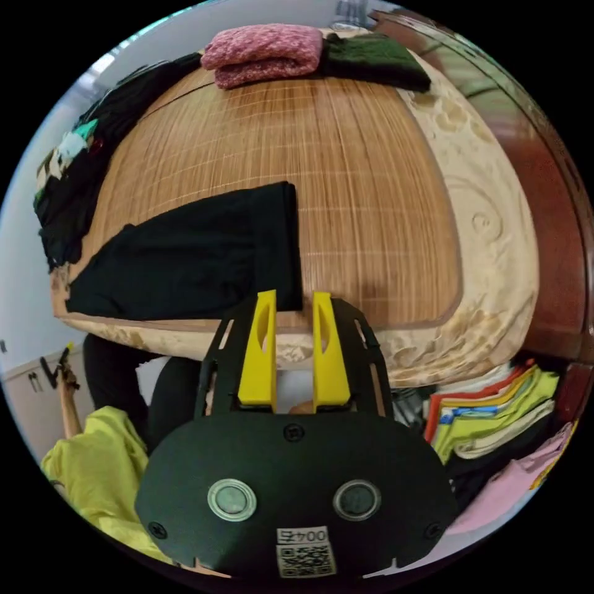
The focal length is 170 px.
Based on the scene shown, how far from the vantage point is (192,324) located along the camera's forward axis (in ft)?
0.971

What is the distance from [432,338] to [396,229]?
8.05 inches

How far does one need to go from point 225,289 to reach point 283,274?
10.6cm

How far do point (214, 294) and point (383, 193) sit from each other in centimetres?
34.9

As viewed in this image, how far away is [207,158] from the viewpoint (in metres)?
0.270

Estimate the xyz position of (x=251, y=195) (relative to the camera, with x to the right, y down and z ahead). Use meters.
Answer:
(-0.079, -0.172, 0.249)

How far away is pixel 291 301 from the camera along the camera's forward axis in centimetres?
26.4

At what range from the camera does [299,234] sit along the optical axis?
0.270 metres

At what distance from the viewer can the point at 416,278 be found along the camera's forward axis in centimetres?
25.3

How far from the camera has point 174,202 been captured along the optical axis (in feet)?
0.924

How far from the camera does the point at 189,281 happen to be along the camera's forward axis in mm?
283

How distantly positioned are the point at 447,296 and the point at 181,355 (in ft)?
1.814

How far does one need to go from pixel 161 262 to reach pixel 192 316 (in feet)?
0.454

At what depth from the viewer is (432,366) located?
28.1 centimetres

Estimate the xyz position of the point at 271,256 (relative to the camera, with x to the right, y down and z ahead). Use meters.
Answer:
(-0.044, -0.067, 0.261)

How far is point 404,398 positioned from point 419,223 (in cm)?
47.7

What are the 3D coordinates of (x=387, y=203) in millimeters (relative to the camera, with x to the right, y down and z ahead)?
(156, -170, 252)

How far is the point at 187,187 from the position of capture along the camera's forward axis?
10.93 inches
